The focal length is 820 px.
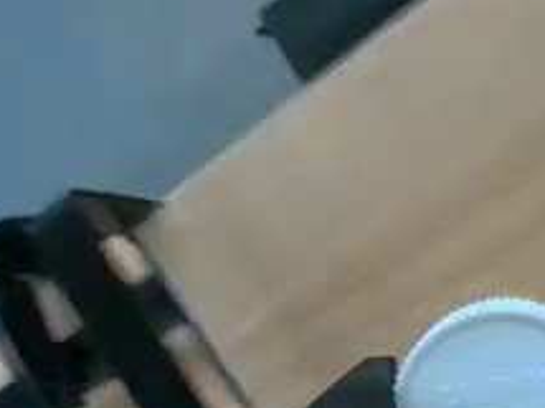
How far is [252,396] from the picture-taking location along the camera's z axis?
169 mm

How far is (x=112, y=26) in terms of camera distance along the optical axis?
1355 millimetres

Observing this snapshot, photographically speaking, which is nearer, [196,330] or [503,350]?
[503,350]

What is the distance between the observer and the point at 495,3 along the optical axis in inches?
6.20

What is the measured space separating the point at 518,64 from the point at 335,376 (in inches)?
2.81

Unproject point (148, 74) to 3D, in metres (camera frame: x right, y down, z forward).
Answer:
(-0.180, -0.195, 1.328)

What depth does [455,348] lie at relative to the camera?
96mm

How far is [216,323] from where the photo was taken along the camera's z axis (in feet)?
0.568

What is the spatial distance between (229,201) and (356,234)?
0.091 ft

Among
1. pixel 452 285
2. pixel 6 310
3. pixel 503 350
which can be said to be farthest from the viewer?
pixel 6 310

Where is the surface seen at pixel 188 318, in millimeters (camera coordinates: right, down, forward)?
(-16, 24, 173)

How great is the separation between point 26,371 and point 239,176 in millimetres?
190

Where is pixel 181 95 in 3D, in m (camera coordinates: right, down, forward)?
(-0.130, -0.163, 1.306)

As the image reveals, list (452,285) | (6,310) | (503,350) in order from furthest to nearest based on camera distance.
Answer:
(6,310), (452,285), (503,350)

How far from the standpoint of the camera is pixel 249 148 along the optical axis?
17.4cm

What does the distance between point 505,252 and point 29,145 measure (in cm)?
131.7

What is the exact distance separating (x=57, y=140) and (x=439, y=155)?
4.190 ft

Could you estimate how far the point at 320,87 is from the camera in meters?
0.169

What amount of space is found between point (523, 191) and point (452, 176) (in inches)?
0.56

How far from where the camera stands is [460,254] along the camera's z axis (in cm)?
15.6

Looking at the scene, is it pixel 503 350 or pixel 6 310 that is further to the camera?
pixel 6 310

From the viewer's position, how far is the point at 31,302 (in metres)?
0.338
